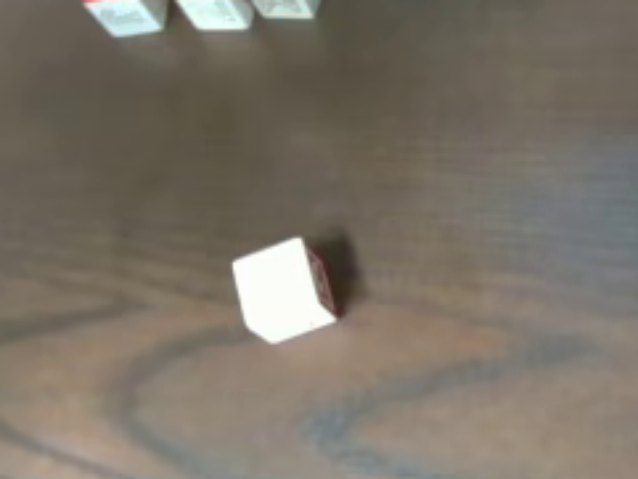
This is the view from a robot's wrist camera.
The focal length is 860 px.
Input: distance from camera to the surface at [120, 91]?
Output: It's roughly 17.4 inches from the lens.
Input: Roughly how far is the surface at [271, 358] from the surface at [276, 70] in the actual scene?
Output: Just about 5.6 inches.
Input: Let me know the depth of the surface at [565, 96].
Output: Looks like 14.3 inches.
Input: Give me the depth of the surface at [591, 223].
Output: 13.4 inches or so.
